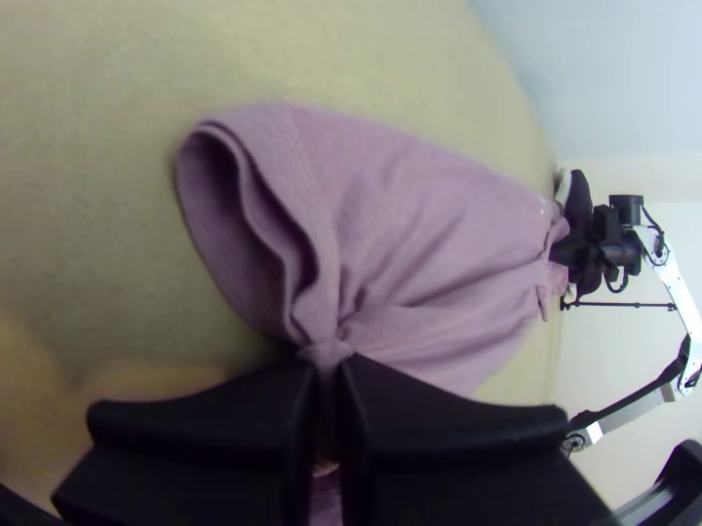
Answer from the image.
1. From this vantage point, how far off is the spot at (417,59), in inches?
approx. 6.9 in
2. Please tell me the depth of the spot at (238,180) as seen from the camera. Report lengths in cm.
approx. 8.5 cm
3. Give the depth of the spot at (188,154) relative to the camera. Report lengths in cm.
approx. 7.7 cm
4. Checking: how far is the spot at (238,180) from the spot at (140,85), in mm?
approx. 39 mm
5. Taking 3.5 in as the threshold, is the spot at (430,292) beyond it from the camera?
yes
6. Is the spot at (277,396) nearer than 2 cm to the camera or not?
no
